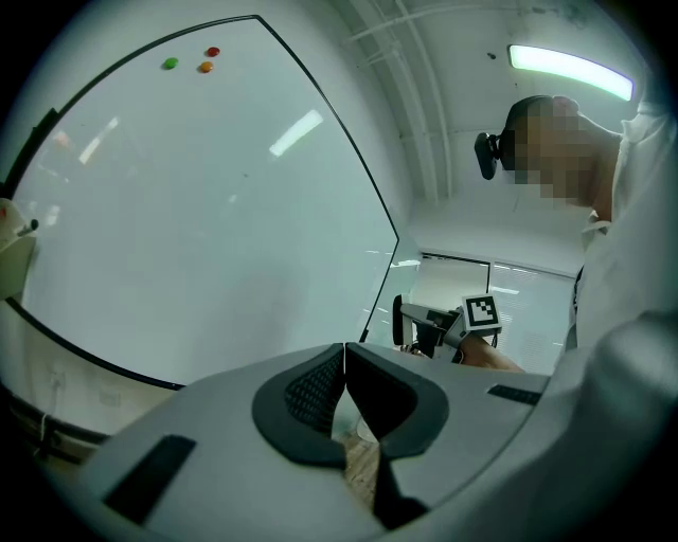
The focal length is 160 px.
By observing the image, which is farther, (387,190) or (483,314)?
(387,190)

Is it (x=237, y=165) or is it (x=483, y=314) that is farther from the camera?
(x=237, y=165)

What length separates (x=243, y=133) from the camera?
0.25 meters

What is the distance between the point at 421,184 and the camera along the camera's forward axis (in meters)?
2.26

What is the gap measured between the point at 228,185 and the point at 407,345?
50.6cm

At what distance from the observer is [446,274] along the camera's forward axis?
309.8 centimetres

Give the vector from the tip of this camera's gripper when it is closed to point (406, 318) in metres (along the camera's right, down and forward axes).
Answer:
(0.131, 0.053, 0.204)

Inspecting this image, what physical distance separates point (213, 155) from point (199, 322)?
0.33 m

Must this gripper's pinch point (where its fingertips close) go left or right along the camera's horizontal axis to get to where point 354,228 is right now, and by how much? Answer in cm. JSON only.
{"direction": "right", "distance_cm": 4.6}

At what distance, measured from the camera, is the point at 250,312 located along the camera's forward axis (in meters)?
0.33

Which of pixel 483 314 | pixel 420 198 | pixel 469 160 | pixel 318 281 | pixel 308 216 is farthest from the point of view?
pixel 420 198

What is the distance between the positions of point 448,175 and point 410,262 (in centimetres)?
145.6

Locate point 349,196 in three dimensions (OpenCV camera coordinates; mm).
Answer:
(32, -254, 542)

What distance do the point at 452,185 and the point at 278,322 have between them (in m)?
2.94

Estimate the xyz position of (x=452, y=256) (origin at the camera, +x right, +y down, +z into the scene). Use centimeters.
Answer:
(145.3, -14.1, 181.5)

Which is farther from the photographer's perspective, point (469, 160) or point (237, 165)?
point (469, 160)

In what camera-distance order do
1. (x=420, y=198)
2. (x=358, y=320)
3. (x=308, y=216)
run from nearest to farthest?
(x=308, y=216)
(x=358, y=320)
(x=420, y=198)

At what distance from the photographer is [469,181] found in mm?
1830

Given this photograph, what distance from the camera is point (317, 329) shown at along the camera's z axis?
20.29 inches

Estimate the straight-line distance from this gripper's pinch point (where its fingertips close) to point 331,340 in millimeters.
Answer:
528

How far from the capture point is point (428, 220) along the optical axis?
217.8cm

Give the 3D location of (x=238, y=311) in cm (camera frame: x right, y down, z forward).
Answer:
(-22.2, 9.7, 31.1)

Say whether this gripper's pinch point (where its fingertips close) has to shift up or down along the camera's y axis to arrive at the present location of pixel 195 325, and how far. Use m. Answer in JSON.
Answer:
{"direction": "down", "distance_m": 0.061}

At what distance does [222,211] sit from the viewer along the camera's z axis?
0.26 metres

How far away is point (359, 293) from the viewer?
69.5 cm

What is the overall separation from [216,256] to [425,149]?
2.40 m

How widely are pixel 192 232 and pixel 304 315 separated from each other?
356 mm
